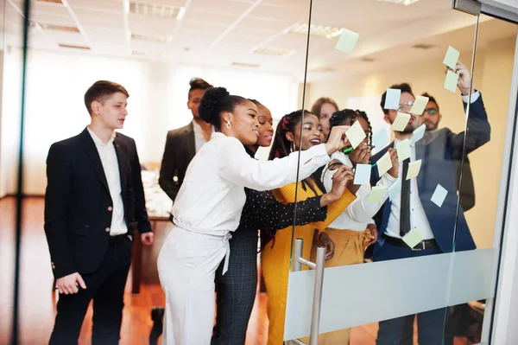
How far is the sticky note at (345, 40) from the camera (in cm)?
174.4
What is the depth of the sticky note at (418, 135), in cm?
201.2
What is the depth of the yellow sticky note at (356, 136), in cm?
177.0
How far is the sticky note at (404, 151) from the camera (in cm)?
197.4
